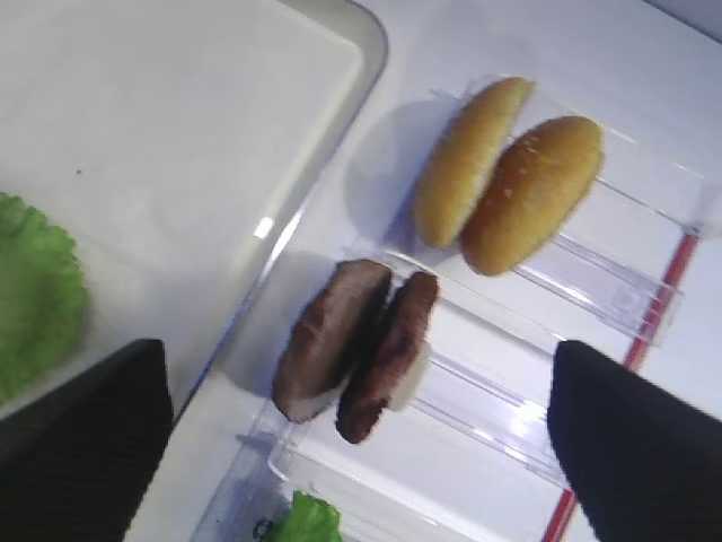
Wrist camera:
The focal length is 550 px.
Is point <191, 85> further away from the camera than the dark rough meat patties at pixel <355, 353>?
(a) No
(b) Yes
b
How far is it from the dark rough meat patties at pixel <355, 353> over to point <662, 92>?
(a) 4.5 inches
(b) 6.9 inches
(c) 3.0 inches
(d) 10.4 inches
d
What's the distance between point <421, 188> and point <566, 71>?
(a) 3.3 inches
(b) 6.2 inches
b
Please give distance of point <191, 85> from point <387, 324>.
(a) 7.7 inches
(b) 13.0 inches
a
